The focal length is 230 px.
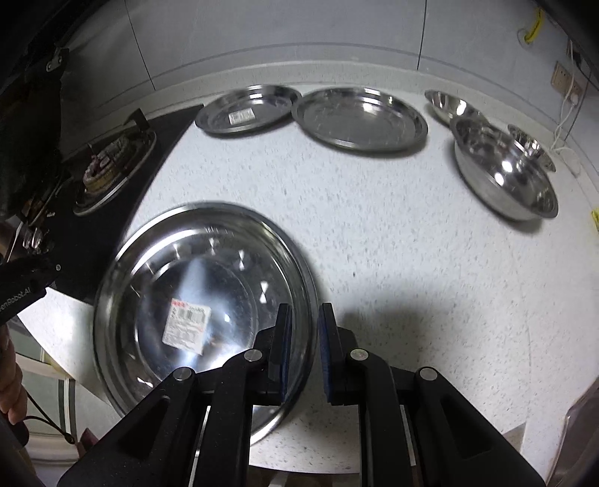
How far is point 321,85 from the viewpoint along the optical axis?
1.169ft

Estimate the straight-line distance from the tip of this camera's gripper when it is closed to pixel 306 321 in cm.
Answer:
0.9

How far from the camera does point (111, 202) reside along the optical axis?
9.51 inches

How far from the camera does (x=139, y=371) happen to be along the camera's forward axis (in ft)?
0.42

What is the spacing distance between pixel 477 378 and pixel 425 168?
226mm

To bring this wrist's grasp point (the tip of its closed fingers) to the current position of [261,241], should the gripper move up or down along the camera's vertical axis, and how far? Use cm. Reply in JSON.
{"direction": "up", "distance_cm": 4.6}

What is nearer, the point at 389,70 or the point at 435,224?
the point at 435,224

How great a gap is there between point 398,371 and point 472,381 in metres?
0.12

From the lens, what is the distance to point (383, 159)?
0.782 ft

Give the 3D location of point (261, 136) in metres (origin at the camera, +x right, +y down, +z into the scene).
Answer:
(-0.052, -0.155, 0.275)

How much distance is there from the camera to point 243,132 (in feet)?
0.93

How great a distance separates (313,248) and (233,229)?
0.07 meters

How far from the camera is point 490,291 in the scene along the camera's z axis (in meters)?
0.16

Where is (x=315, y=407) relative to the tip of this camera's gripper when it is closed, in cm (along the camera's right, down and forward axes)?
(0.9, 6.7, 0.2)

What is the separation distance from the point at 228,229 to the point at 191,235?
0.04 metres

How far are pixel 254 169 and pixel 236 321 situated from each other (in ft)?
0.55

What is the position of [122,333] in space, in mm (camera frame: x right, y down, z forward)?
(-144, 64, 139)

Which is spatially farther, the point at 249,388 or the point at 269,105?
the point at 269,105

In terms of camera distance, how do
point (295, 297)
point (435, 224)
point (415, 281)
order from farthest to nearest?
1. point (435, 224)
2. point (415, 281)
3. point (295, 297)

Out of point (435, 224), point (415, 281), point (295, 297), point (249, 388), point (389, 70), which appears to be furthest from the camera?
point (389, 70)

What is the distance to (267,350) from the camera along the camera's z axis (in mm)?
86

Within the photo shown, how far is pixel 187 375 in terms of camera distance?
0.214 feet

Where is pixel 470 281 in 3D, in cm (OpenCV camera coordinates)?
(14.9, 2.4, 16.3)

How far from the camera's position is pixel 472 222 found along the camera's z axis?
191mm

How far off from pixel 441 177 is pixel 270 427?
28.7 centimetres

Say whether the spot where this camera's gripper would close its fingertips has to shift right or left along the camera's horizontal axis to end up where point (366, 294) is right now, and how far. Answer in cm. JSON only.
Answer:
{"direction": "right", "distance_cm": 4.8}

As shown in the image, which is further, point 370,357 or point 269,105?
point 269,105
